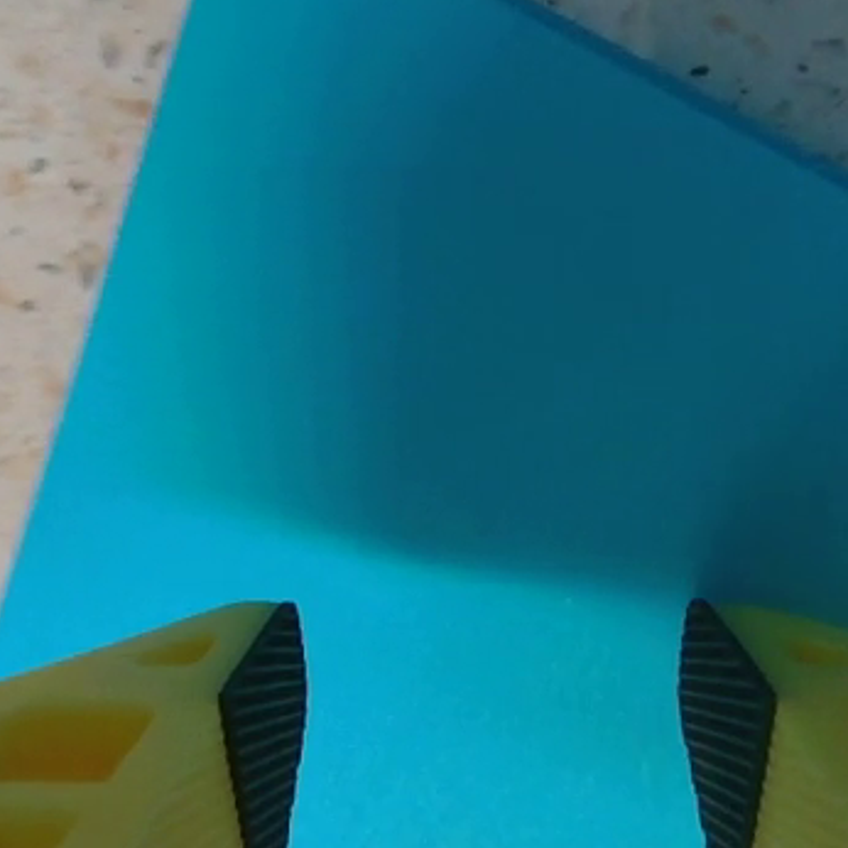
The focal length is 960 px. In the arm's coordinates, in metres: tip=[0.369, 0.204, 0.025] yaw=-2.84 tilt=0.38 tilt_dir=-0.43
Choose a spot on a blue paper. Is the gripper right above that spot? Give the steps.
Blue paper: pixel (488, 351)
Spot straight below the gripper: (524, 588)
Error right in the image ≈ -0.003 m
Error up in the image ≈ 0.026 m
Image right, in the arm's axes = (cos(yaw), sin(yaw)) = (cos(-2.84), sin(-2.84)) = (-0.955, -0.297)
Image up, in the arm's axes = (-sin(yaw), cos(yaw)) = (0.297, -0.955)
Move = error right * image right + error up * image up = -0.003 * (-0.955, -0.297) + 0.026 * (0.297, -0.955) = (0.011, -0.024) m
Goal = tip + move = (0.369, 0.204) + (0.011, -0.024) = (0.380, 0.180) m
Distance to move = sqrt(0.011^2 + (-0.024)^2) = 0.026 m
Lined up (within 0.02 m)? 0.026 >= 0.02, so no
